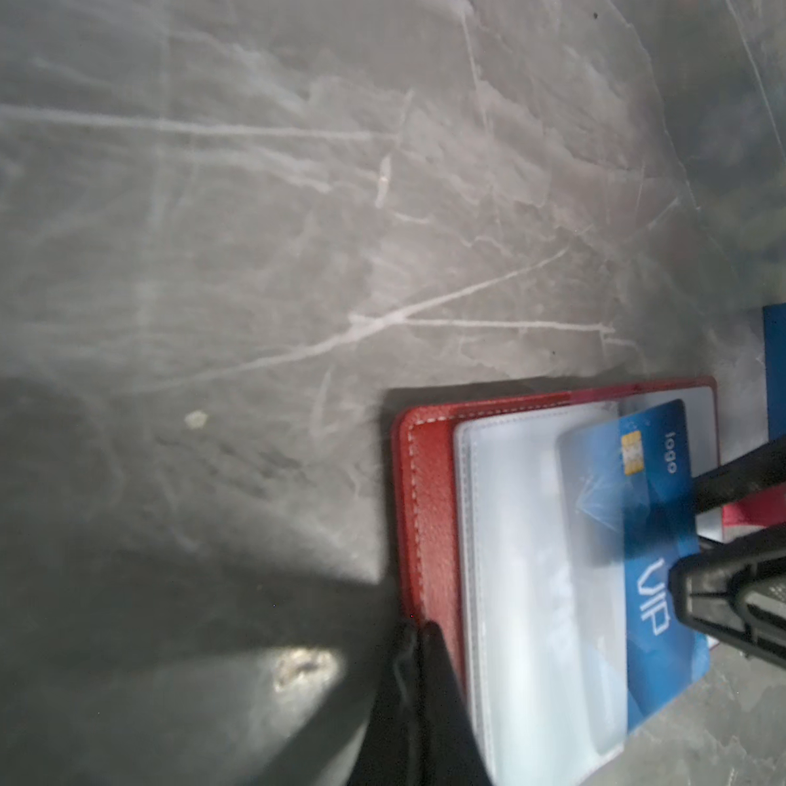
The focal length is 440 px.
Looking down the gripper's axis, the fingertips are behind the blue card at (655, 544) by 42 millimeters.
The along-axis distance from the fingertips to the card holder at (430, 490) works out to 15 millimeters.
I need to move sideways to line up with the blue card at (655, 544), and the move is 71 millimeters to the right.
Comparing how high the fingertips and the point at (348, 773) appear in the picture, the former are higher.
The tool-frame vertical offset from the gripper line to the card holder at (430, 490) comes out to 27 millimeters up.
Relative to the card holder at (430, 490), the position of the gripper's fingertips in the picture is lower.
